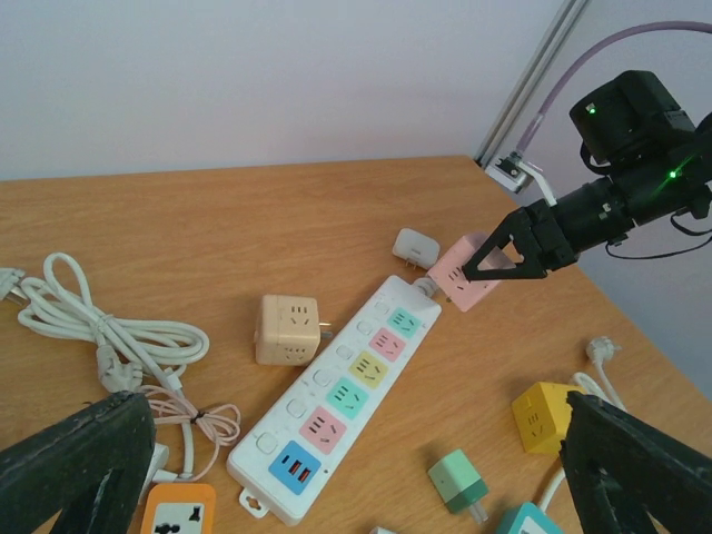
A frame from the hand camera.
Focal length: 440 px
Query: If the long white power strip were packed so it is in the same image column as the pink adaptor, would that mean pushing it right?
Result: yes
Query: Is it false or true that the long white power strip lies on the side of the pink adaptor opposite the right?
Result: true
